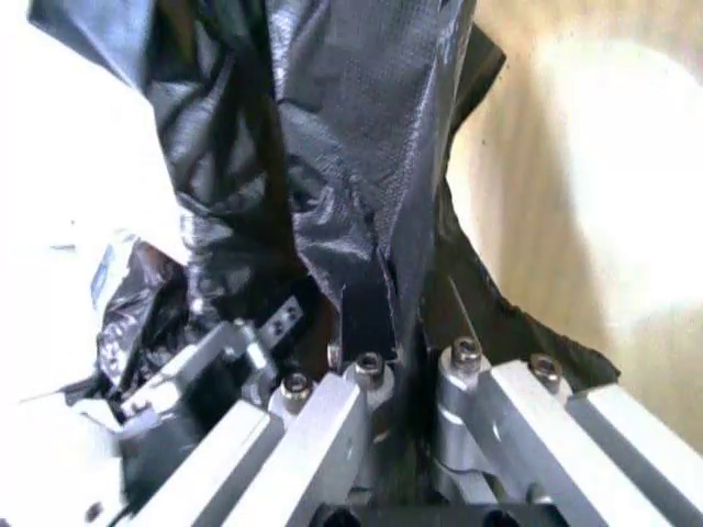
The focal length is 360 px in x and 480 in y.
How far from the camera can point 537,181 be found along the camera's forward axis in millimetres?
267

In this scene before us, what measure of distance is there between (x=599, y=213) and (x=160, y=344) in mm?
760

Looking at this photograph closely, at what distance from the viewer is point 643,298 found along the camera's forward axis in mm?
251

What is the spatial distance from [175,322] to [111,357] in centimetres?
13.2

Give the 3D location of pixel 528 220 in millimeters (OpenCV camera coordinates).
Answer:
(145, -28, 285)

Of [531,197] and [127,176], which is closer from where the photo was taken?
[531,197]

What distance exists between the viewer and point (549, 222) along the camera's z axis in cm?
27.8

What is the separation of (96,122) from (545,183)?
561 millimetres

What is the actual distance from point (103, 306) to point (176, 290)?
0.166m

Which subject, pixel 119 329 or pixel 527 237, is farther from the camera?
pixel 119 329

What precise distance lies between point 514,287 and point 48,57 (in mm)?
561

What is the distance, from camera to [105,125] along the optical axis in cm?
49.8

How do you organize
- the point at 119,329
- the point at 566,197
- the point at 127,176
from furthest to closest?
the point at 119,329, the point at 127,176, the point at 566,197

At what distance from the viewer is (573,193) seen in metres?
0.257

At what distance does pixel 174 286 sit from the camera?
0.775 m

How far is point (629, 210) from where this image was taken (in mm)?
236

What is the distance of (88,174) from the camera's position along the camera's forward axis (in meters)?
0.571

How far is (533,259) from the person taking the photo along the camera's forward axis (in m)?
0.301

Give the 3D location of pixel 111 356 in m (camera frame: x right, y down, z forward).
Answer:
(-0.486, 0.139, 0.723)

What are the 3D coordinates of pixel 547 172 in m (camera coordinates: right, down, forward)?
(0.147, -0.052, 0.261)

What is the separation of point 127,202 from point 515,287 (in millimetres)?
618

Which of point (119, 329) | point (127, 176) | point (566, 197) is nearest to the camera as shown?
point (566, 197)

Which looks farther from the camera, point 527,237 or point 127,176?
point 127,176
